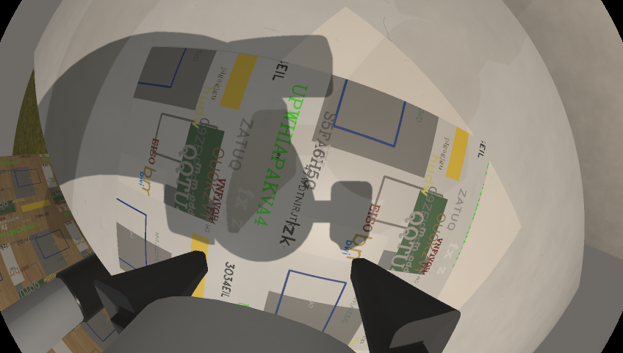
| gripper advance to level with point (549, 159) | 0.03 m |
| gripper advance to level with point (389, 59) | 0.03 m |
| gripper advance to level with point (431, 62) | 0.03 m |
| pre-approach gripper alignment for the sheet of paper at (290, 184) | right 0.01 m, up 0.04 m |
